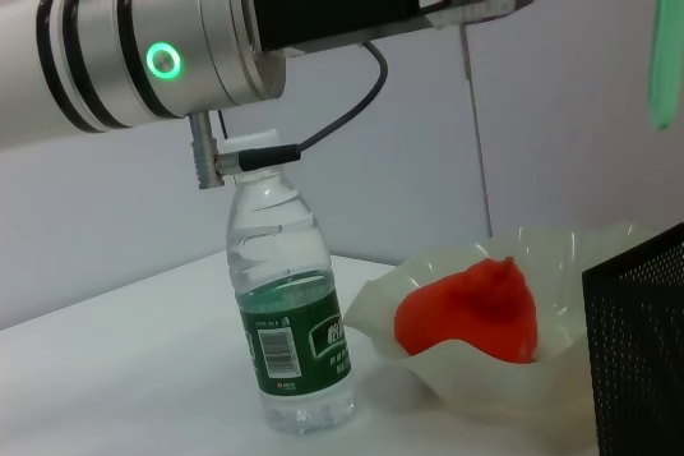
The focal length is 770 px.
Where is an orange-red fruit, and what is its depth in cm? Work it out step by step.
Pixel: (472, 311)
Endpoints: (397, 310), (535, 310)
Span in the image = 535 − 397 = 138 px
Physical span ≈ 8.2 cm
Depth = focal length × physical span ÷ span in the image = 770 × 8.2 ÷ 138 = 45.8 cm
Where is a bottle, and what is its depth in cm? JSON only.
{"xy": [290, 313], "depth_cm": 43.4}
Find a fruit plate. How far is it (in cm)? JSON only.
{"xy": [583, 254], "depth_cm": 53.6}
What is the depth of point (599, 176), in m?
0.528
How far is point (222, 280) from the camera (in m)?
0.827
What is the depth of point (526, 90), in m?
0.550
